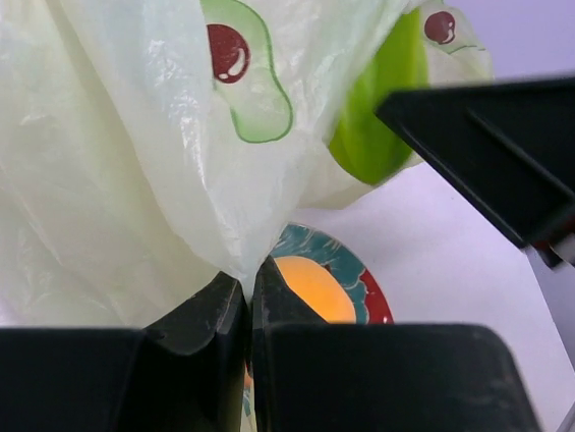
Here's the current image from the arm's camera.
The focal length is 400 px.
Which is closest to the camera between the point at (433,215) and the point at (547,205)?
The point at (547,205), by the look of it.
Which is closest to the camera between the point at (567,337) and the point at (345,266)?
The point at (345,266), by the look of it.
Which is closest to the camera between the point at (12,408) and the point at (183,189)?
The point at (12,408), by the look of it.
